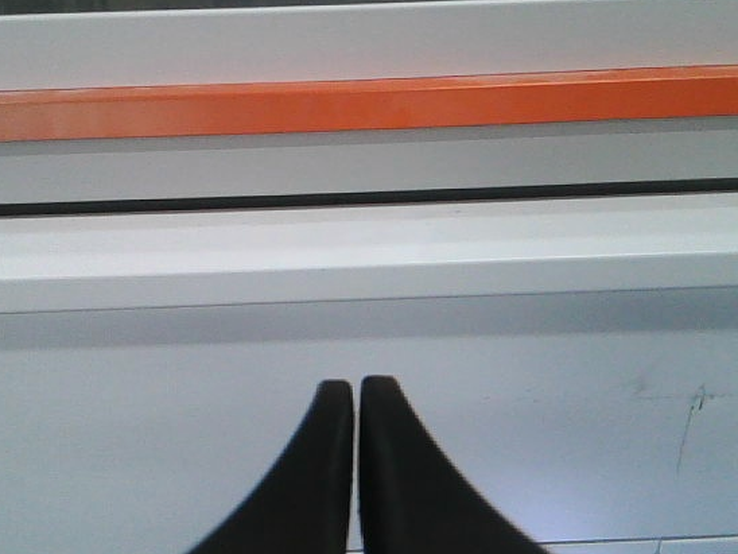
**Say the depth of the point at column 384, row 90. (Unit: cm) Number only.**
32.7

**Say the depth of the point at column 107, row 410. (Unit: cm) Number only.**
36.4

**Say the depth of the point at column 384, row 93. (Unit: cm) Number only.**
32.7

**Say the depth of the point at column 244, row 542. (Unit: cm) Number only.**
6.9

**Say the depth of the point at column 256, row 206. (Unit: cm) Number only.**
37.5

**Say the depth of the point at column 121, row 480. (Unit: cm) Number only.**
38.9

